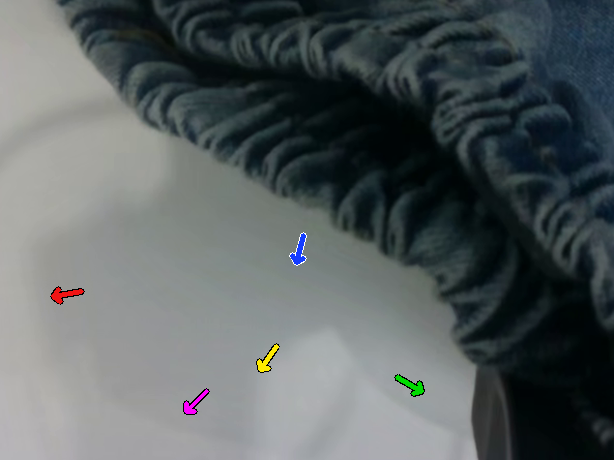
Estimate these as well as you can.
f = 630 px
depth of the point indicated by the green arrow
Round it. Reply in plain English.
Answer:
Roughly 20 centimetres.
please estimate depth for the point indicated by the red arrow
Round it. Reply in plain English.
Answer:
The depth is 17 centimetres.
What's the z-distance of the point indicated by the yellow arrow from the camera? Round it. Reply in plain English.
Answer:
19 centimetres.
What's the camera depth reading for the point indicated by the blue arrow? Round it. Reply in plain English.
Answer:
18 centimetres from the camera.
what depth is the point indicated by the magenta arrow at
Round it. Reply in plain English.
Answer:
It's about 19 centimetres away.
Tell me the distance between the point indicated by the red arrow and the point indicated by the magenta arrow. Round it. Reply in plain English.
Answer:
I'd say 5 centimetres.
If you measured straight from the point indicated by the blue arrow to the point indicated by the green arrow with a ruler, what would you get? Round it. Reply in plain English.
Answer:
~6 centimetres
